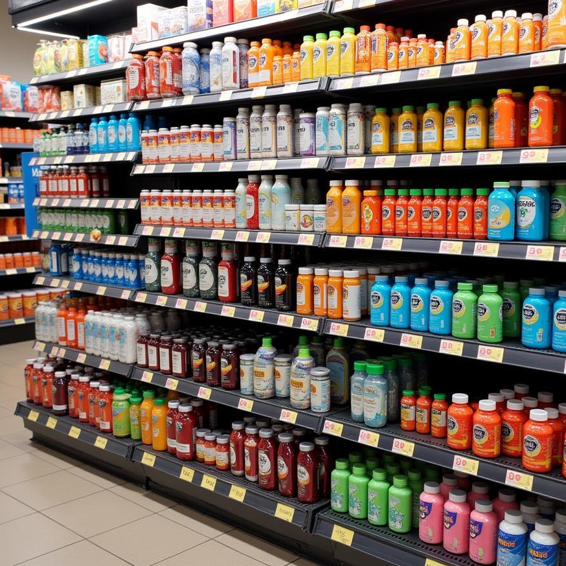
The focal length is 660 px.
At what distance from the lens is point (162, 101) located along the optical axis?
383 centimetres

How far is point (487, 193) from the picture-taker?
2.62m

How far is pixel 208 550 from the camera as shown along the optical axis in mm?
3195

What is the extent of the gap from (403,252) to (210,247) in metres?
1.08

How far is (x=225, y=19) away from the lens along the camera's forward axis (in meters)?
3.54

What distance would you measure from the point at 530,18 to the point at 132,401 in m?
2.98

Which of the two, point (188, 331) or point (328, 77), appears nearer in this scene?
point (328, 77)

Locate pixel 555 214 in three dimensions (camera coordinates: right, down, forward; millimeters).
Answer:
(1027, -260, 2482)

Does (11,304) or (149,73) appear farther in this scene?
(11,304)

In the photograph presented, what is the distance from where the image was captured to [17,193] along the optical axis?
8146mm

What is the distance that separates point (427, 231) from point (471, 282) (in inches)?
11.1

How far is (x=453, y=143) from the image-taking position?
8.84 feet

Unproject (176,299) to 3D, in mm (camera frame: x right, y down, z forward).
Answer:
(-616, 96, 3865)

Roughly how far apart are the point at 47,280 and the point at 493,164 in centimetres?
352

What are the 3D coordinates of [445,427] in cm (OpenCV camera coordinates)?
(68, 60, 276)

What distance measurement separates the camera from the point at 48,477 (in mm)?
4132

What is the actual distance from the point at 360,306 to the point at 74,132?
261 cm

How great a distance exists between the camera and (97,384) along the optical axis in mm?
4341

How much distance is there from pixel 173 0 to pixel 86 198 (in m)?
1.39

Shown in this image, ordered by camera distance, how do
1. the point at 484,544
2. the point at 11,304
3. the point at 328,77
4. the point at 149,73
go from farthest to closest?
the point at 11,304, the point at 149,73, the point at 328,77, the point at 484,544

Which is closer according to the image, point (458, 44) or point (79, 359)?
point (458, 44)

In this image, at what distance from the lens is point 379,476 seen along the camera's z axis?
9.44 feet

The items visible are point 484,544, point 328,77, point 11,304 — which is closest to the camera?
point 484,544
